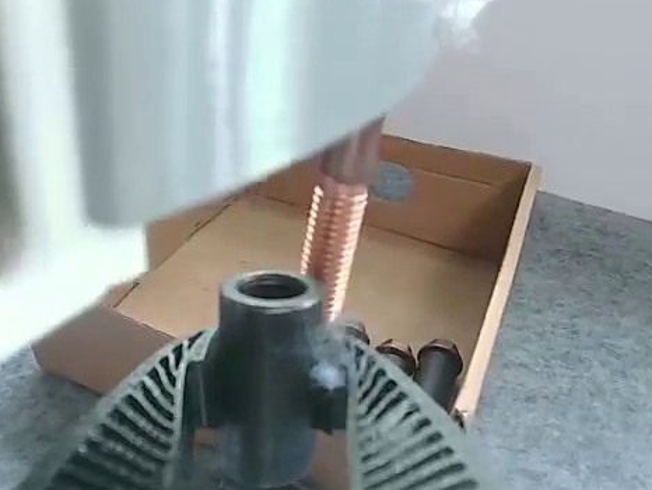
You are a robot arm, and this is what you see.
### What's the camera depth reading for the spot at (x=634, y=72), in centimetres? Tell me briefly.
Roughly 38.6 cm from the viewpoint.

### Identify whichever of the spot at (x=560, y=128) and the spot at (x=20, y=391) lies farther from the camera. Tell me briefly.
The more distant is the spot at (x=560, y=128).

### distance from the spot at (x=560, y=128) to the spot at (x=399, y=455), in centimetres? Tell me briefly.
They're about 37.7 cm apart.

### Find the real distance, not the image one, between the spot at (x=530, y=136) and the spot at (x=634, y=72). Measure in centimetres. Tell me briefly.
I'd say 7.5 cm.

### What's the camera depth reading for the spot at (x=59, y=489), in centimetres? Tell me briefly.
About 8.2 cm.

